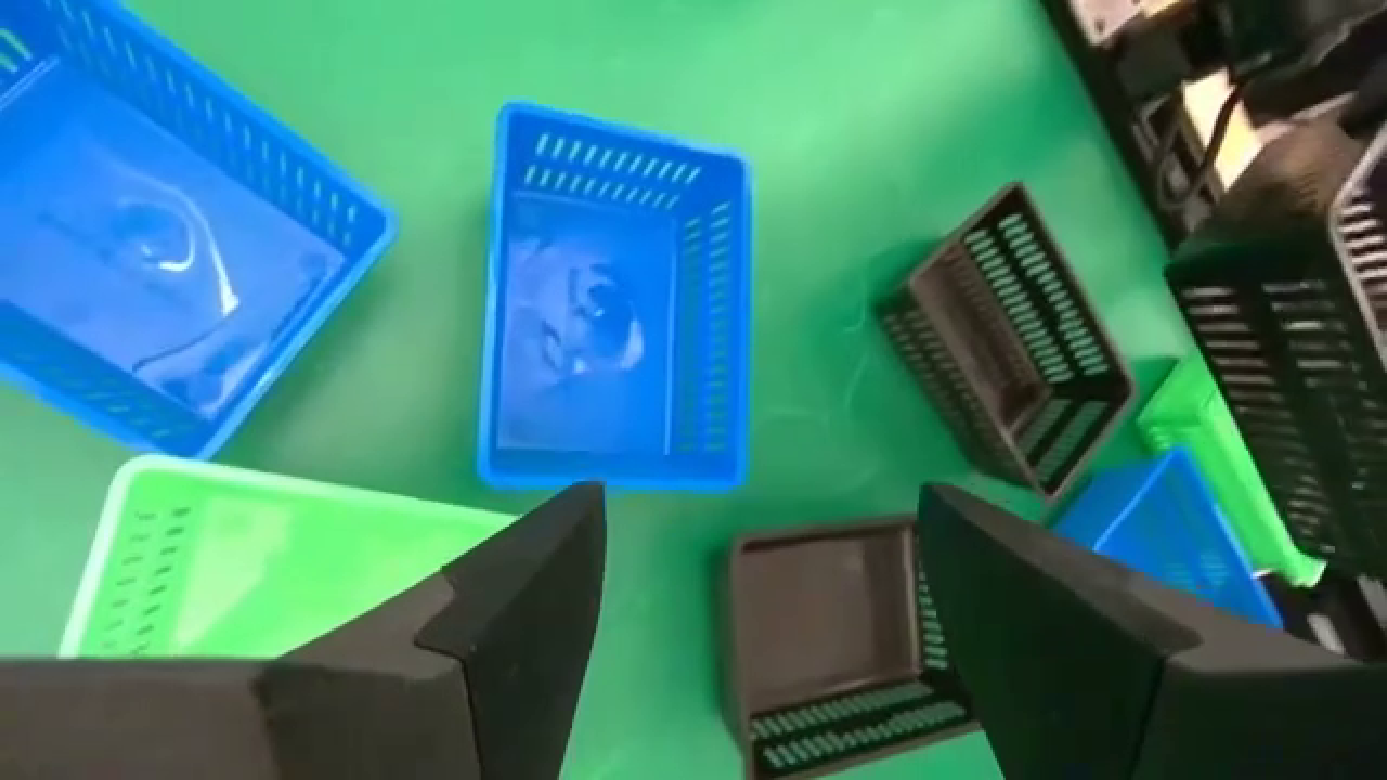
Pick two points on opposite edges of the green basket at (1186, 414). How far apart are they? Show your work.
True size: about 14.3 cm
Edge pixels: (1164, 383), (1274, 570)
Apparent size = sqrt((1274 - 1164)^2 + (570 - 383)^2) = 217 px
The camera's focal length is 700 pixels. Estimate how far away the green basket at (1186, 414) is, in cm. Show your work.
Distance = focal length * true size / apparent size = 700 * 14.3 / 217 = 46.1 cm
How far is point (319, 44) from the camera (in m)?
0.301
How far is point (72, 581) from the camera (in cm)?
25.3
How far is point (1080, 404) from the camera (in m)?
0.433
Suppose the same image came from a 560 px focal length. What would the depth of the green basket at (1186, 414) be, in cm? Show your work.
Distance = focal length * true size / apparent size = 560 * 14.3 / 217 = 36.9 cm
